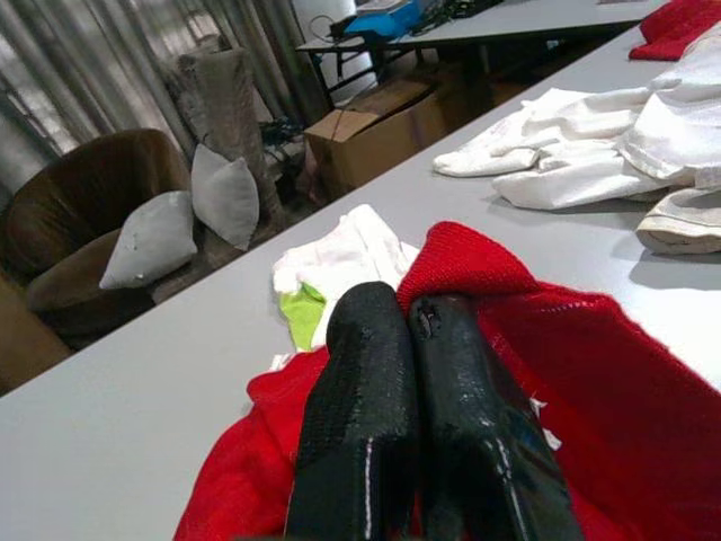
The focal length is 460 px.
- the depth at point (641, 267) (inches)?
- 14.2 in
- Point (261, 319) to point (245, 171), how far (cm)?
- 75.4 cm
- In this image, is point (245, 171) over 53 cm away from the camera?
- yes
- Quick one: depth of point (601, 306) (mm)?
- 88 mm
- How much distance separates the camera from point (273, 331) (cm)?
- 45.1 cm
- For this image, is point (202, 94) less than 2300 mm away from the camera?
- yes
